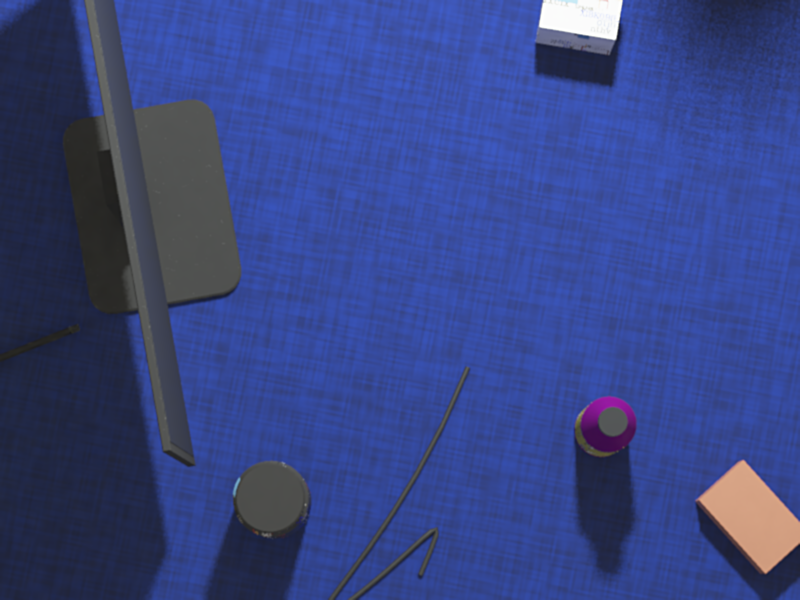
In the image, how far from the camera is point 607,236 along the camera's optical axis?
130.68 inches

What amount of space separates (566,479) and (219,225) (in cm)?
47.3

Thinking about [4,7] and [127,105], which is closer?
[127,105]

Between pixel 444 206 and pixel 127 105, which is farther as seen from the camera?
pixel 444 206

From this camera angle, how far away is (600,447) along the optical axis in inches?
124.61

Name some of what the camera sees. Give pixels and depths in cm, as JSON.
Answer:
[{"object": "bottle", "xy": [605, 426], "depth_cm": 311.8}]

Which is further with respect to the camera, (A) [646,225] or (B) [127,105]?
(A) [646,225]

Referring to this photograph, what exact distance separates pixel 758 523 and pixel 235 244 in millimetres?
647

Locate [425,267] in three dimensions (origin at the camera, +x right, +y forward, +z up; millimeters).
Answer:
(28, 3315, 36)

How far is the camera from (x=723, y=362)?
10.849 ft

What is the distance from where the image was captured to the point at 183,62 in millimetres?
3335

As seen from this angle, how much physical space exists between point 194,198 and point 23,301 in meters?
0.220

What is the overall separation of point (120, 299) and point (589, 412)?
538mm

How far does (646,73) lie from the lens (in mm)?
3336

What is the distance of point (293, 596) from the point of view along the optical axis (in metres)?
3.281

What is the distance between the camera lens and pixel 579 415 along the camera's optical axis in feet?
10.706

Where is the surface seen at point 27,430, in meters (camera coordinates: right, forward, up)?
(-0.409, 3.296, -0.143)

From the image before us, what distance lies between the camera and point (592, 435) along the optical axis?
3.157 metres
